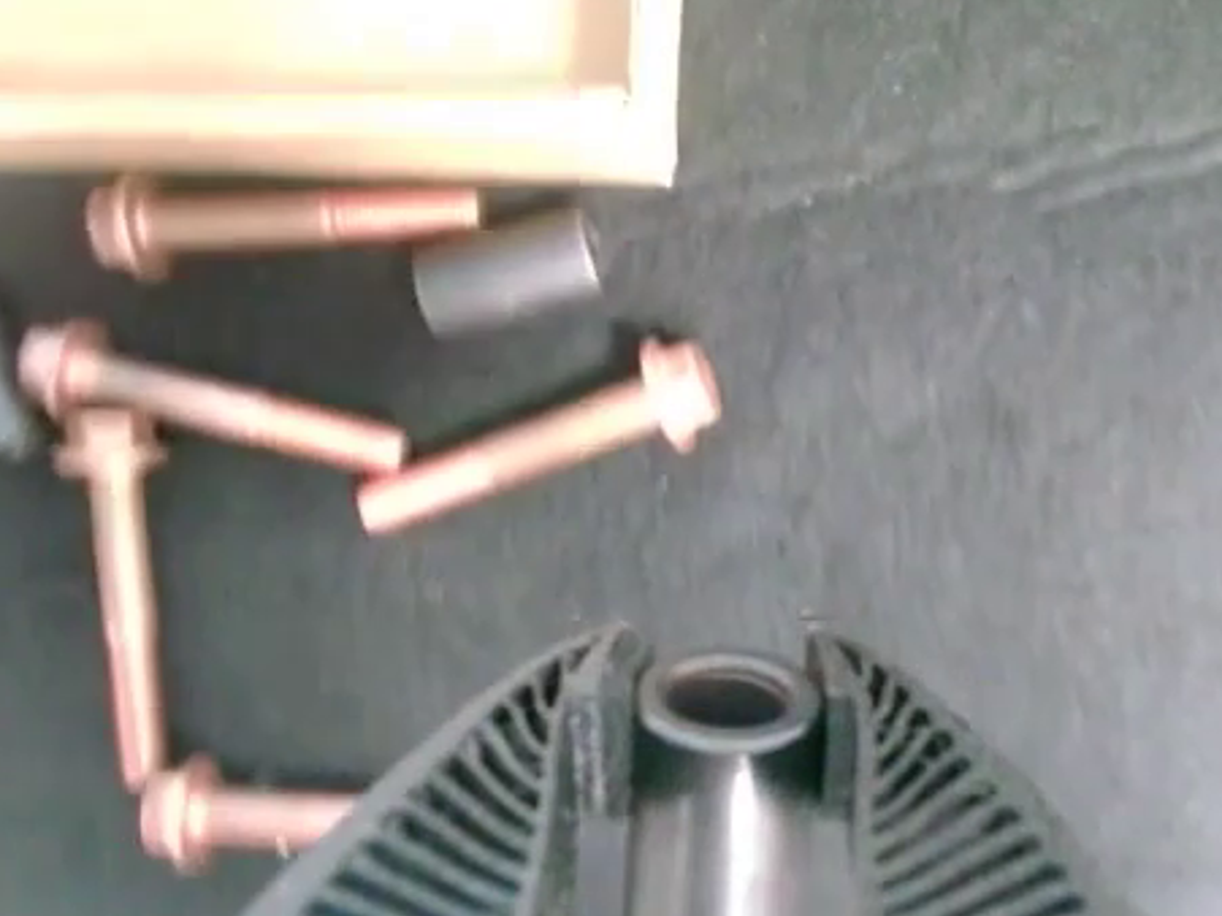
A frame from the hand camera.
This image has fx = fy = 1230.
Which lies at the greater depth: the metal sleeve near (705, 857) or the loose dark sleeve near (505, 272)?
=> loose dark sleeve
